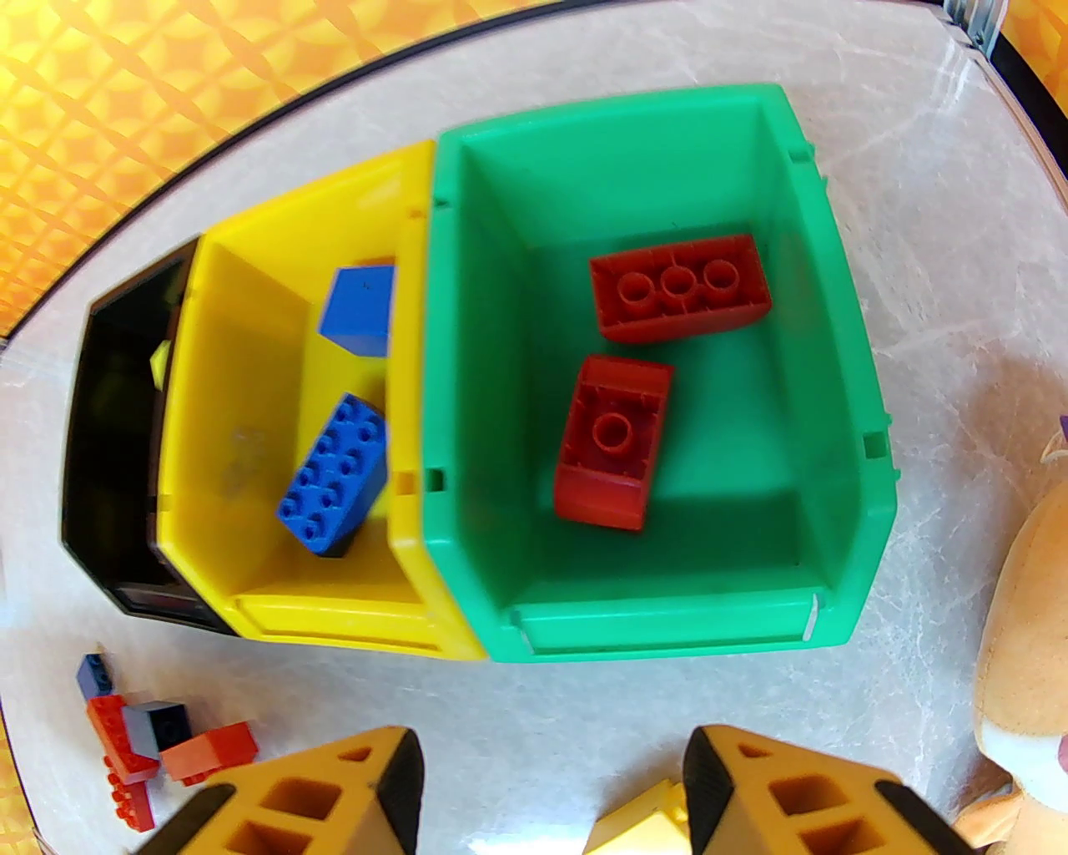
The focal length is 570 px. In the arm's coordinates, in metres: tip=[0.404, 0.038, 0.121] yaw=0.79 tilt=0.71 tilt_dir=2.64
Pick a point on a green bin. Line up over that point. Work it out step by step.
Green bin: at (843, 402)
Going straight down, the gripper lands at: (609, 666)
Error right in the image ≈ 0.067 m
Error up in the image ≈ 0.070 m
Image right, in the arm's axes = (cos(yaw), sin(yaw)) = (cos(0.79), sin(0.79)) = (0.704, 0.710)
Image up, in the arm's axes = (-sin(yaw), cos(yaw)) = (-0.710, 0.704)
Move = error right · image right + error up · image up = 0.067 · (0.704, 0.710) + 0.070 · (-0.710, 0.704) = (-0.003, 0.097) m
Goal = tip + move = (0.404, 0.038) + (-0.003, 0.097) = (0.401, 0.135) m
Length of the move = √((-0.003)² + 0.097²) = 0.097 m
Lined up already (within 0.02 m)? 0.097 ≥ 0.02, so no
